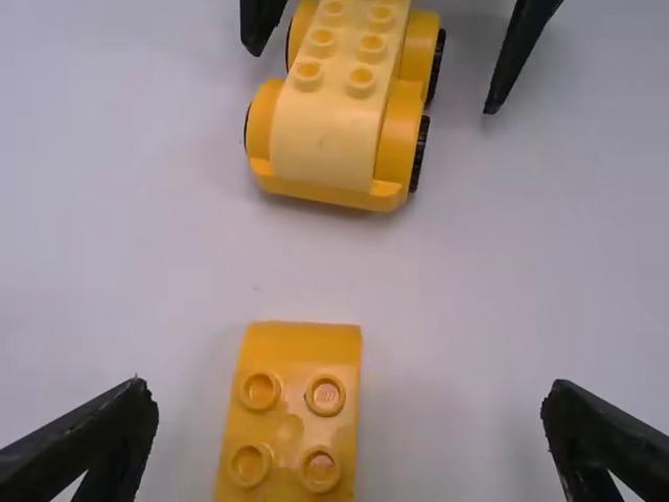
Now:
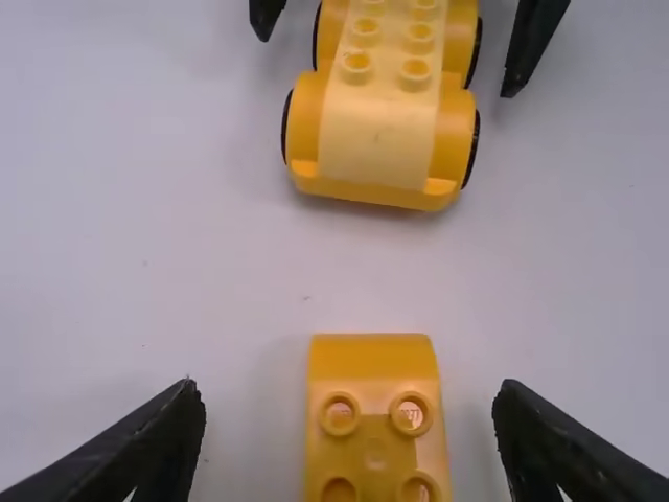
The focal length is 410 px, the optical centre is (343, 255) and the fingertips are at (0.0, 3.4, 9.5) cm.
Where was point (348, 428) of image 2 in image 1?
[266, 403]
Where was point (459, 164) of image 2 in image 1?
[403, 168]
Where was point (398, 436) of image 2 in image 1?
[313, 414]
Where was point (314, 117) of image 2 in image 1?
[268, 122]
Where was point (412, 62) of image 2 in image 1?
[359, 71]
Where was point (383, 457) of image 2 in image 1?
[295, 431]
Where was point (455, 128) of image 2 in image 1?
[400, 133]
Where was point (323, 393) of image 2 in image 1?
[247, 372]
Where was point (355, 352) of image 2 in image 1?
[286, 337]
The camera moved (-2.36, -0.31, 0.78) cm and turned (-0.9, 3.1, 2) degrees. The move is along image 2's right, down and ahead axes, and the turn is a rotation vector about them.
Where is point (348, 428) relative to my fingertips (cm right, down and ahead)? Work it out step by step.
Match in image 1: (266, 403)
Lens distortion: small
With the camera's turn undone = (266, 403) rotated by (0.9, -3.1, -2) degrees = (248, 400)
Disparity in x = 248 - 348 = -100 px
Pixels from centre = 248 - 343 = -95 px
Depth = (focal length * move right - pixels from centre * move ahead) / disparity = (410 * (-2.36) - (-95) * 0.78) / (-100) = (-967.6 - (-74.1)) / (-100) = -893.5 / (-100) = 8.9 cm
Right of the camera = (x - centre x) * depth / focal length = (348 - 343) * 8.9 / 410 = 0.1 cm
Down from the camera = (y - centre y) * depth / focal length = (428 - 255) * 8.9 / 410 = 3.8 cm
From the fingertips = (right, down, depth) - fingertips = (0.1, 3.8, 8.9) - (0.0, 3.4, 9.5) = (0.1, 0.4, -0.6) cm
If I closed now, would that point be between the fingertips? yes
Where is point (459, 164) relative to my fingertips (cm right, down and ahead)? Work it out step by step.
Match in image 1: (403, 168)
Lens distortion: small
With the camera's turn undone = (403, 168) rotated by (0.9, -3.1, -2) degrees = (378, 160)
Disparity in x = 378 - 459 = -81 px
Pixels from centre = 378 - 343 = 35 px
Depth = (focal length * move right - pixels from centre * move ahead) / disparity = (410 * (-2.36) - 35 * 0.78) / (-81) = (-967.6 - 27.3) / (-81) = -994.9 / (-81) = 12.3 cm
Right of the camera = (x - centre x) * depth / focal length = (459 - 343) * 12.3 / 410 = 3.5 cm
Down from the camera = (y - centre y) * depth / focal length = (164 - 255) * 12.3 / 410 = -2.7 cm
From the fingertips = (right, down, depth) - fingertips = (3.5, -2.7, 12.3) - (0.0, 3.4, 9.5) = (3.5, -6.1, 2.8) cm
If I closed now, would that point be between the fingertips? no
